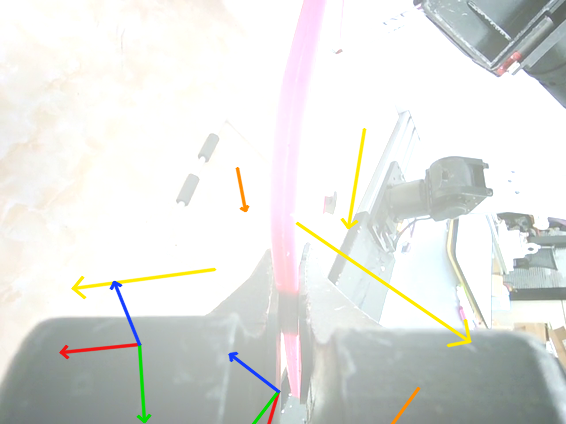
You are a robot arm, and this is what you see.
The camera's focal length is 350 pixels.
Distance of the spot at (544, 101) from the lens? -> 690 mm
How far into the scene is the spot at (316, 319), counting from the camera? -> 74 mm
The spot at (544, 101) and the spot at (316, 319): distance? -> 839 mm
